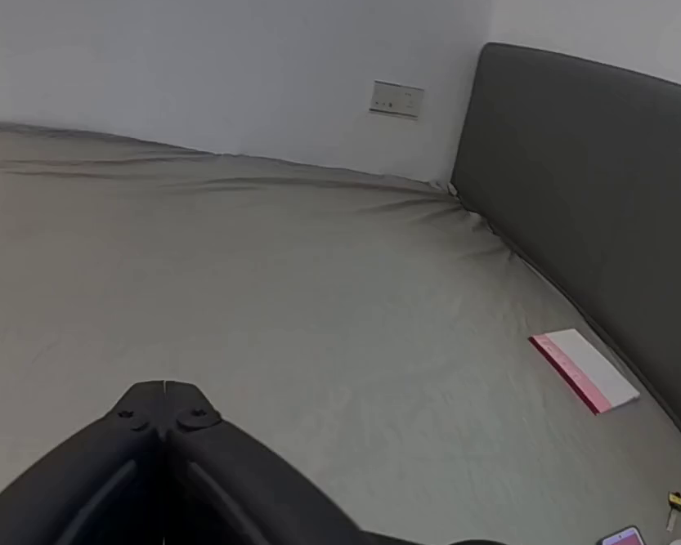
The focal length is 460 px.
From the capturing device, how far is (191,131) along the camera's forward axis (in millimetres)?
1314

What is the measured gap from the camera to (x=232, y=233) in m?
0.933

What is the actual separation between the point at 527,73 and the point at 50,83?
55.32 inches

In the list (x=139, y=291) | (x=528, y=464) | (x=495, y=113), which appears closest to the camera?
(x=528, y=464)

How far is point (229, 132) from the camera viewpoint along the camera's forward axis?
134.9cm

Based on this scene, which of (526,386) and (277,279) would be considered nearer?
(526,386)

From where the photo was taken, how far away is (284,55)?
4.175 ft

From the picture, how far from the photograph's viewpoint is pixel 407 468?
1.779 ft

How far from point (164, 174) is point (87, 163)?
0.208 metres

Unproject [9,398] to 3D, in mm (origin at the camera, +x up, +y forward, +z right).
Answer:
(-162, 425, -358)

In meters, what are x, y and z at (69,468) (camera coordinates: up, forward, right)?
(-0.037, 0.068, -0.044)

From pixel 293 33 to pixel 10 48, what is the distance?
0.883 m

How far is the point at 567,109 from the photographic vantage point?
3.409 feet

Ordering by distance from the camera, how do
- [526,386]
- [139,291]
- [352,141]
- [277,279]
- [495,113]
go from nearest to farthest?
[139,291], [526,386], [277,279], [495,113], [352,141]

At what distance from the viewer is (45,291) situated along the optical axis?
600 mm

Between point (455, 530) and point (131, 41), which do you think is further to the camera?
point (131, 41)

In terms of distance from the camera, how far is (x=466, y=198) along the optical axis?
1479 mm

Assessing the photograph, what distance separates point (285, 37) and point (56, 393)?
1.166 m

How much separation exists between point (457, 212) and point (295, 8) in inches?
30.08

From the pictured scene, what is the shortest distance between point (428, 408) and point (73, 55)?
4.241ft

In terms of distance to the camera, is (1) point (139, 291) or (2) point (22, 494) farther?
(1) point (139, 291)

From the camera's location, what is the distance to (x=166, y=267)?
0.755m

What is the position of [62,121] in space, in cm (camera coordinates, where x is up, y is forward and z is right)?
(45.9, 118.1, -83.6)
